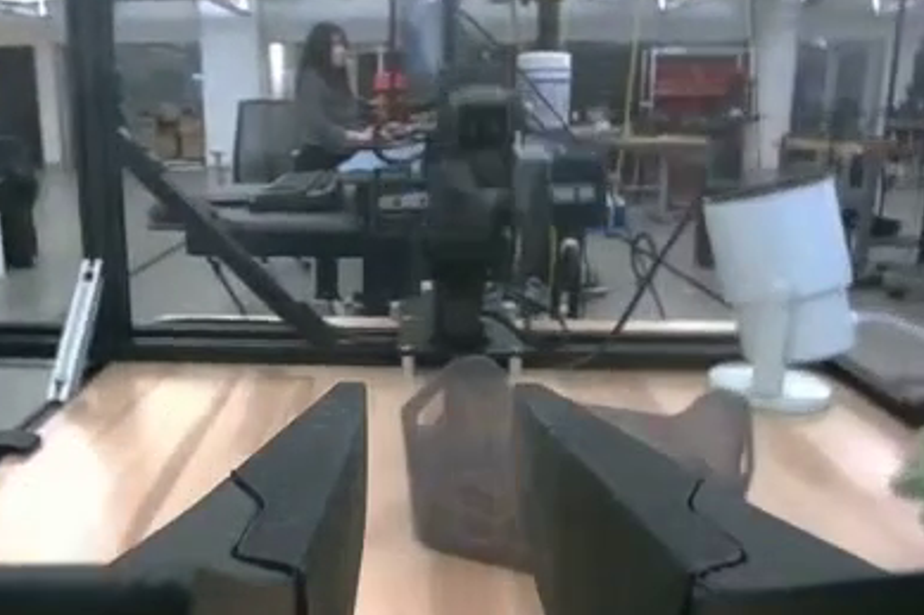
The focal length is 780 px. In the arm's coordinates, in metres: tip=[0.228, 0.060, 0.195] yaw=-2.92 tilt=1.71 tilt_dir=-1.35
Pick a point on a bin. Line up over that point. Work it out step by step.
Bin: at (464, 466)
Spot straight below the gripper: below the picture
Gap right in the picture ≈ 0.048 m
Gap up in the picture ≈ 0.305 m
Picture right, in the arm's axes = (cos(yaw), sin(yaw)) = (cos(-2.92), sin(-2.92)) = (-0.976, -0.220)
Picture up, in the arm's axes = (-sin(yaw), cos(yaw)) = (0.220, -0.976)
Move = gap right × picture right + gap up × picture up = 0.048 × (-0.976, -0.220) + 0.305 × (0.220, -0.976) = (0.020, -0.308) m
Target = tip + move = (0.228, 0.060) + (0.020, -0.308) = (0.248, -0.248) m
Distance to move = √(0.020² + (-0.308)²) = 0.309 m
Lined up before moving (within 0.02 m)? 0.309 ≥ 0.02, so no
